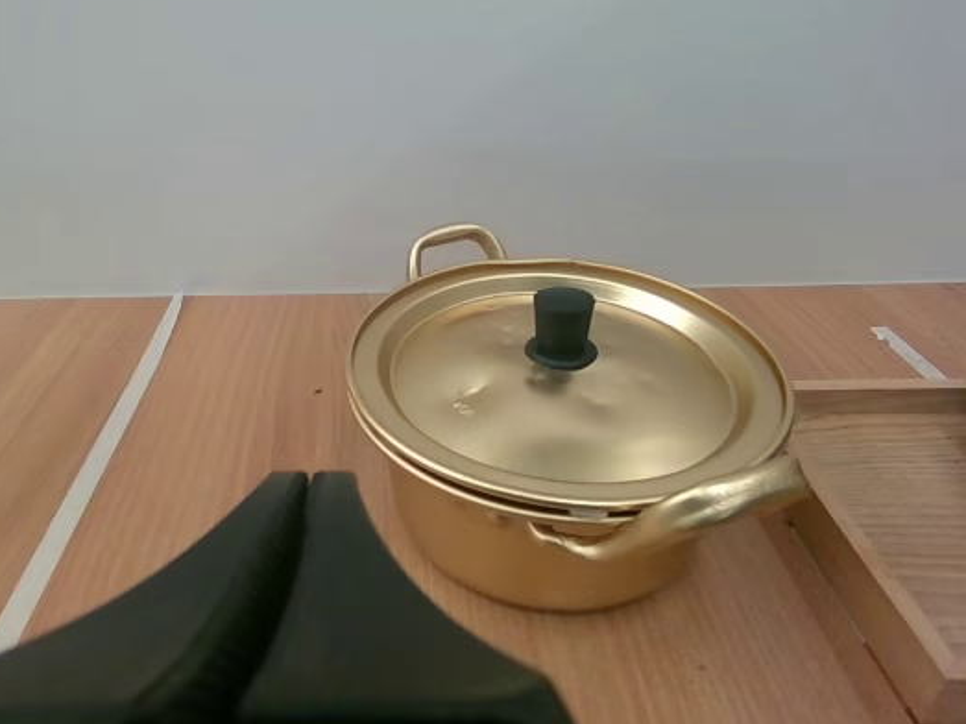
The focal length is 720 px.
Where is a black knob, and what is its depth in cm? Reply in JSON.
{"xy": [560, 327], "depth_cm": 27.3}
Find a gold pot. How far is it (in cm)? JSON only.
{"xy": [569, 425], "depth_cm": 25.4}
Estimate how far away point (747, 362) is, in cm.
28.3
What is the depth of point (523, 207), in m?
0.472
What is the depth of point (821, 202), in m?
0.467
